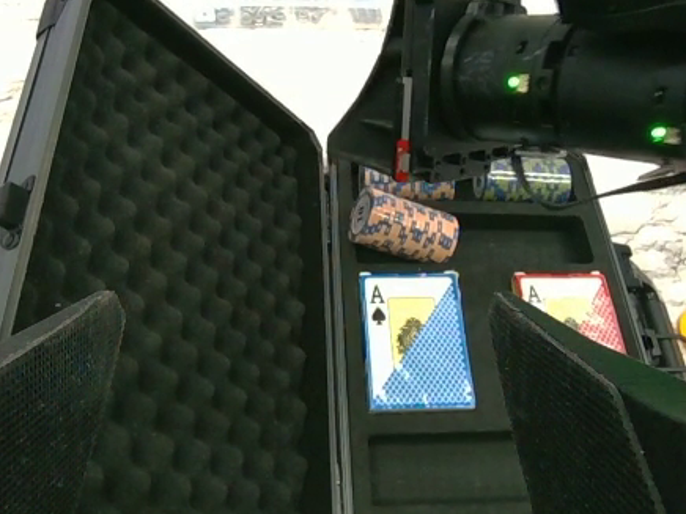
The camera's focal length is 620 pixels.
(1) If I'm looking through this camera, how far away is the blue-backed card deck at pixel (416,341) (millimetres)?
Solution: 397 mm
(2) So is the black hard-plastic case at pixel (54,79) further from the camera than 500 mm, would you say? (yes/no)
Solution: no
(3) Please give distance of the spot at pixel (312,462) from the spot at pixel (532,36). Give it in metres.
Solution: 0.257 m
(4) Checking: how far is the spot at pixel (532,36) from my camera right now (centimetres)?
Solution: 24.3 cm
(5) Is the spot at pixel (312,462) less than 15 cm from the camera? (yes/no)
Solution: no
